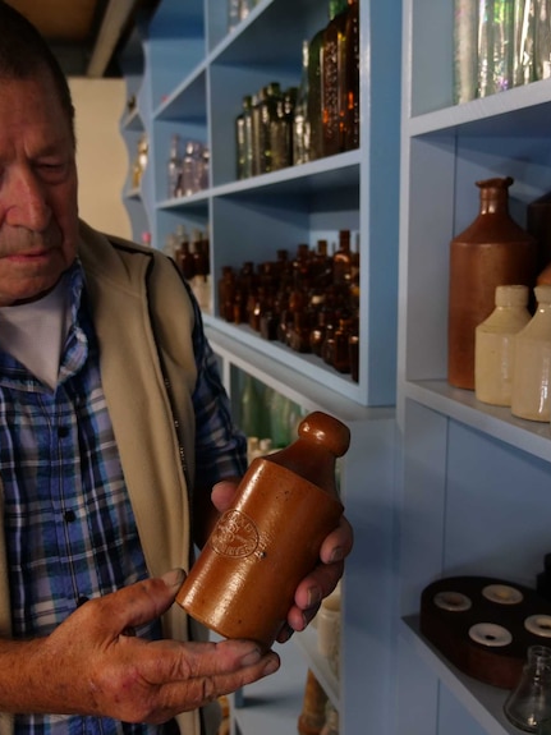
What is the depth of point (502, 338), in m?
0.88
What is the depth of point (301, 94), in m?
1.59
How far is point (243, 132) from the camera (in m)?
1.98
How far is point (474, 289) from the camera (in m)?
0.94
